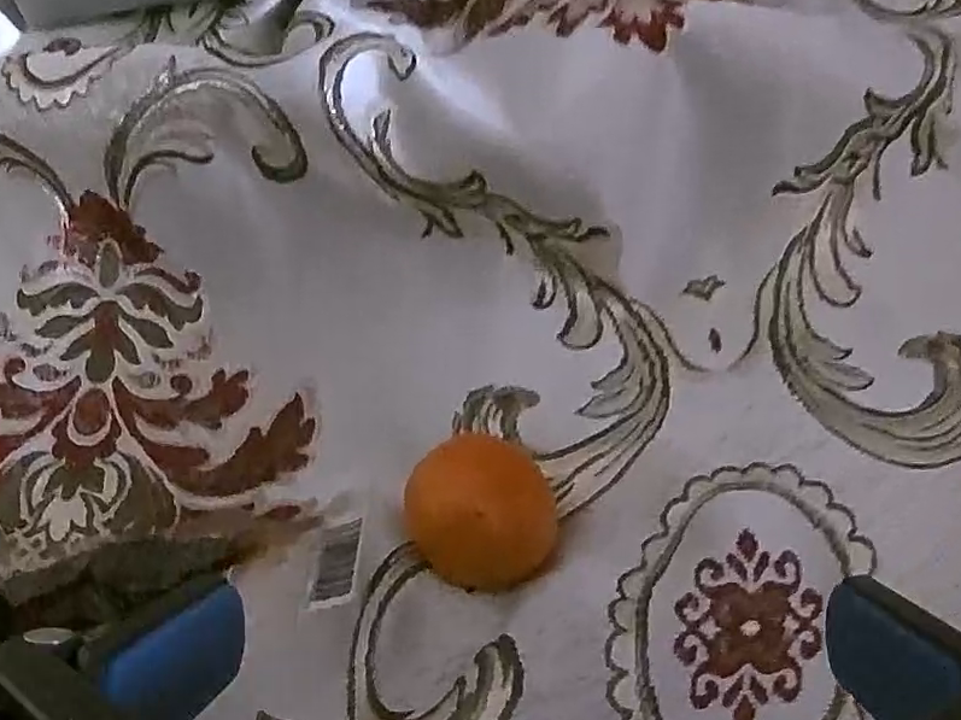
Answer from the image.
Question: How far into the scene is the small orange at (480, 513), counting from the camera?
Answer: I'd say 20.7 centimeters.

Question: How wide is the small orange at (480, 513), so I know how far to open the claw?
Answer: I'd estimate 3.5 centimeters.

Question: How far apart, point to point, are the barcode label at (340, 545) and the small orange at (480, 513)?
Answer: They're about 4.0 centimeters apart.

